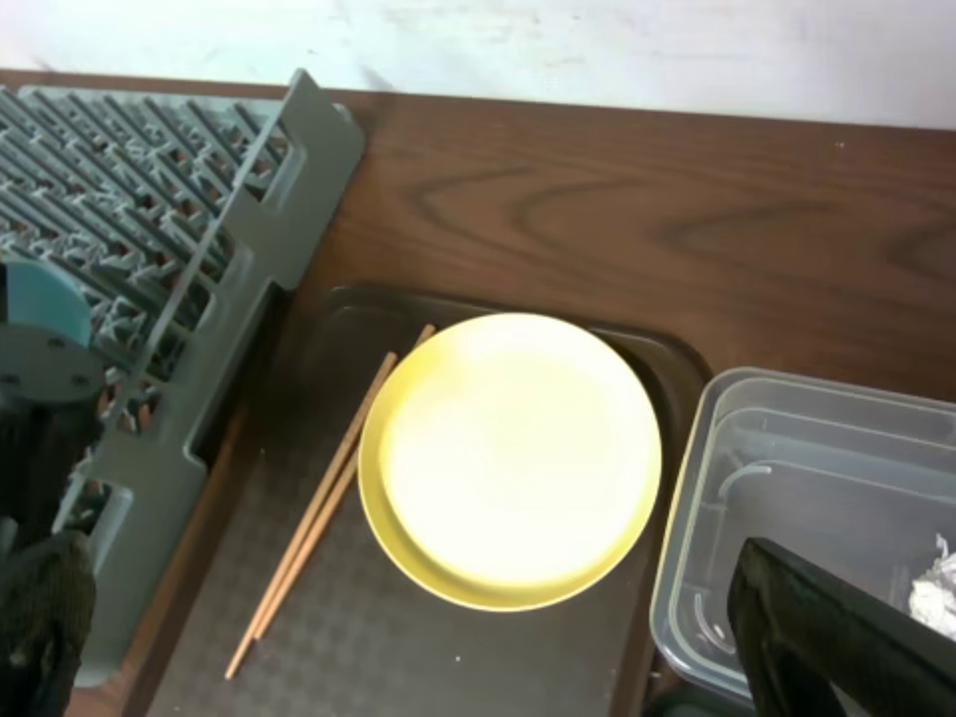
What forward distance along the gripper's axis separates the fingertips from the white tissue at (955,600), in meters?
0.150
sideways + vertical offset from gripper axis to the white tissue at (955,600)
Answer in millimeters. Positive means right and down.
[+252, +153]
